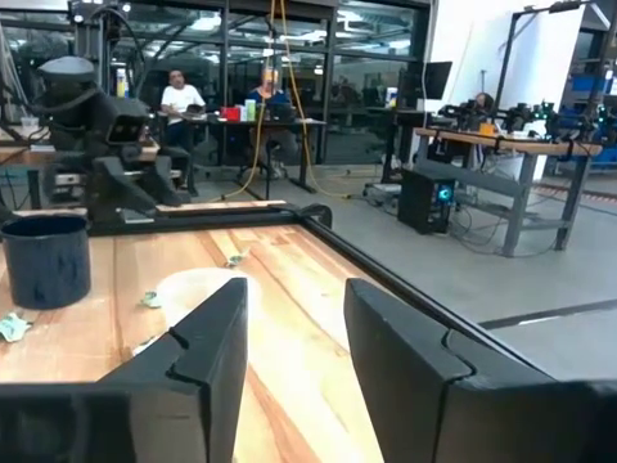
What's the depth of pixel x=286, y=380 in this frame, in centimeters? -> 38.5 centimeters or so.
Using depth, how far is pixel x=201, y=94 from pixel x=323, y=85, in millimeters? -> Estimated: 1335 millimeters.
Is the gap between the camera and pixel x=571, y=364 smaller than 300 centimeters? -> Yes.
